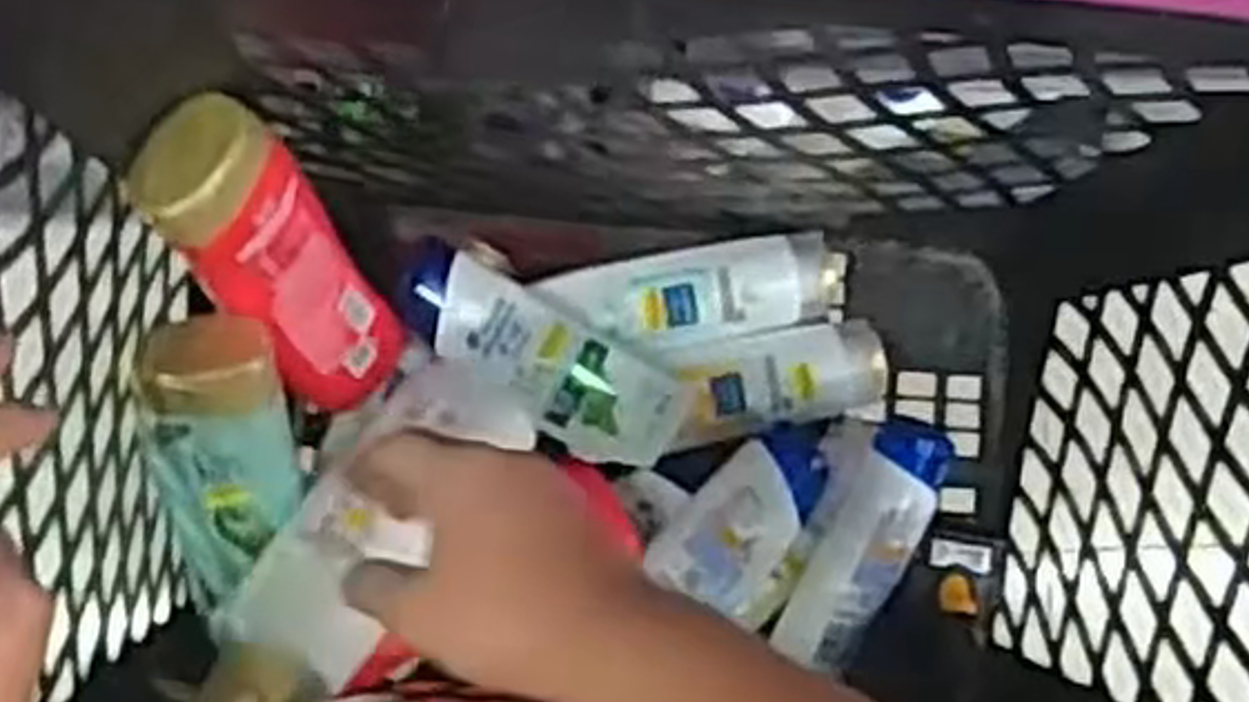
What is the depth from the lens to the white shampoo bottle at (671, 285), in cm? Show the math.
Edges: (558, 303), (845, 253)
Physical size parallel to the image plane ~ 16.3 cm
Size in pixels = sqrt((845 - 558)**2 + (303 - 253)**2) = 291 px
Focal length ~ 1630 px
Distance = focal length * physical size / size in pixels = 1630 * 16.3 / 291 = 91.3 cm
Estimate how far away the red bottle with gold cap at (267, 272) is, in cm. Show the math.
Edges: (162, 117), (381, 392)
Physical size parallel to the image plane ~ 16.7 cm
Size in pixels = sqrt((381 - 162)**2 + (392 - 117)**2) = 352 px
Distance = focal length * physical size / size in pixels = 1630 * 16.7 / 352 = 77.3 cm
